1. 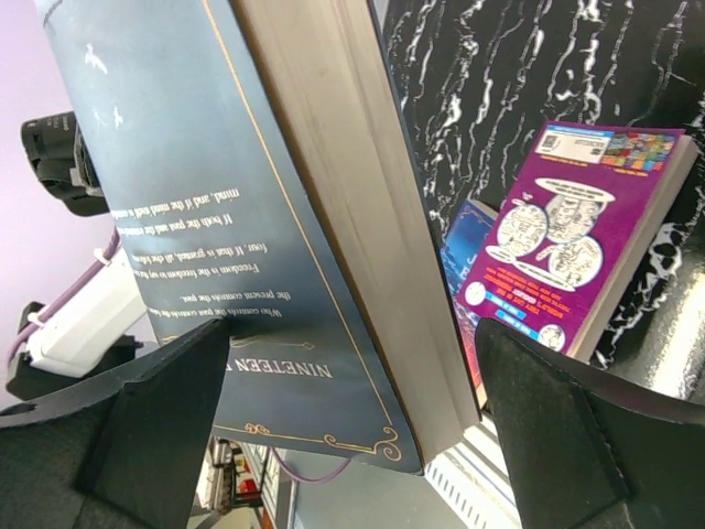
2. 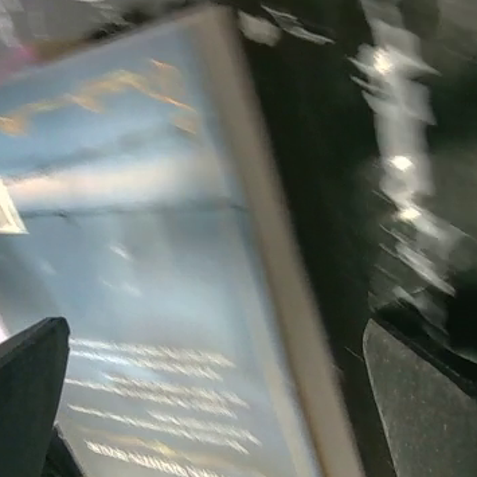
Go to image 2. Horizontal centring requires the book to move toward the right.
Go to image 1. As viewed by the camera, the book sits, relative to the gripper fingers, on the right.
